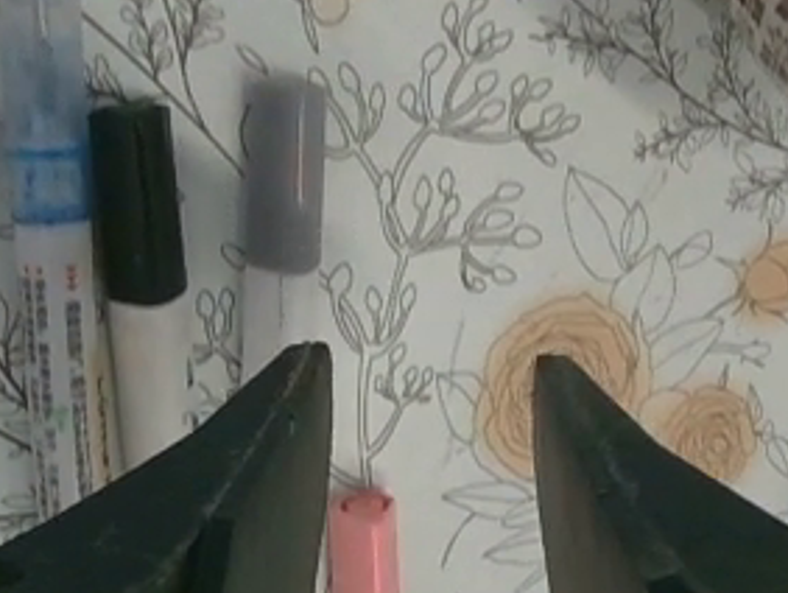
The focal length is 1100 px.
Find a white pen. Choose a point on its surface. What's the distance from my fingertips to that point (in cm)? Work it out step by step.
Where the fingertips would meet: at (429, 375), depth ≈ 14.9 cm
White pen: at (283, 127), depth ≈ 18.1 cm
Ahead = object depth - fingertip depth = 18.1 - 14.9 = 3.2 cm
Right of the fingertips ≈ -2.4 cm
Down from the fingertips ≈ -3.7 cm
Total distance = √(ahead² + right² + down²) = √(3.2² + (-2.4)² + (-3.7)²) = 5.4 cm
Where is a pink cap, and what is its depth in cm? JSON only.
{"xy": [364, 518], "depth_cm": 19.8}
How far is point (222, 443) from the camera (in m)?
0.106
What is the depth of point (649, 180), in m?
0.216
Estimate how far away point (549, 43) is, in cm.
20.1
